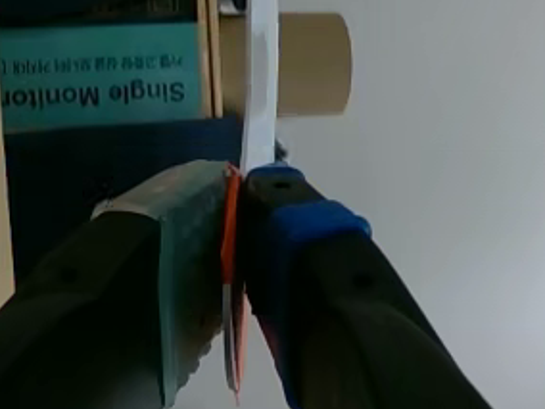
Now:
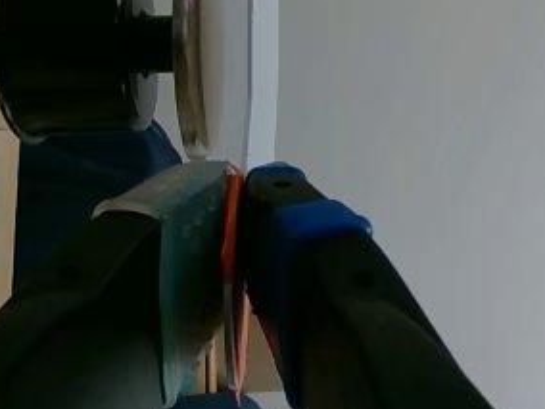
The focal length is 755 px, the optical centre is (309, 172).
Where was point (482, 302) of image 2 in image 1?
[500, 35]
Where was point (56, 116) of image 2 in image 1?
moved
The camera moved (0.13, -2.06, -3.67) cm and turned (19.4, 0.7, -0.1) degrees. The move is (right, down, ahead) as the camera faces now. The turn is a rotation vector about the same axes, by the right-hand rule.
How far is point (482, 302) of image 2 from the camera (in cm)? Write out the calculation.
In image 1: (500, 35)
Lens distortion: small
Corrected for the turn = (500, 35) rotated by (-19.4, -0.7, 0.1) degrees = (490, 293)
Parallax in y = 293 − 302 = -9 px, too small to triangulate
Depth by eye ≈ 105.5 cm
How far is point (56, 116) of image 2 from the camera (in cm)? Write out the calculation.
In image 1: it moved, so can't triangulate
Depth by eye ≈ 14.6 cm
